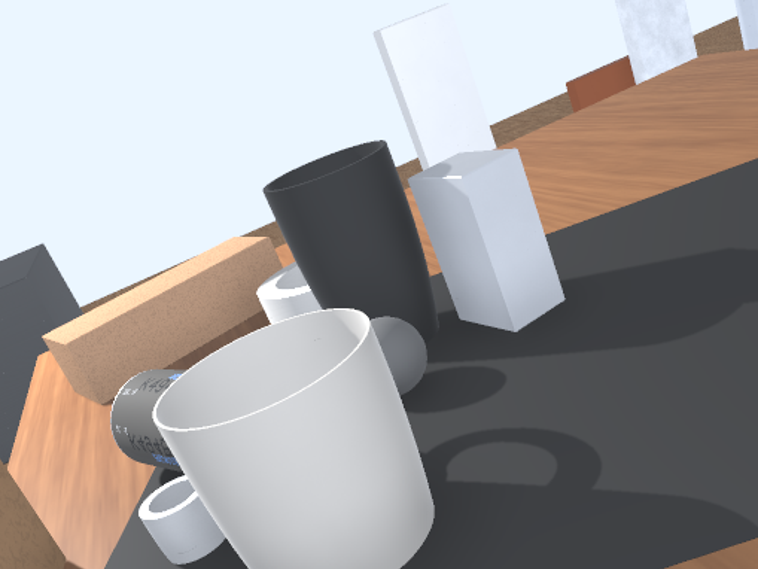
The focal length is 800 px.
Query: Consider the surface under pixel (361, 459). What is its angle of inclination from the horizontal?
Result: About 88°
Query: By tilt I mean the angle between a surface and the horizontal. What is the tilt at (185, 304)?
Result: About 90°
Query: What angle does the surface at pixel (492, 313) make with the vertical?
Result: About 0°
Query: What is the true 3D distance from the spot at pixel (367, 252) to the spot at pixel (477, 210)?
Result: About 0.066 metres
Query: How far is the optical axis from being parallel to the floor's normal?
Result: About 73°
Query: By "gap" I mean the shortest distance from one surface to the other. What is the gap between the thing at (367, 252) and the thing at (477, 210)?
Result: About 0.004 metres
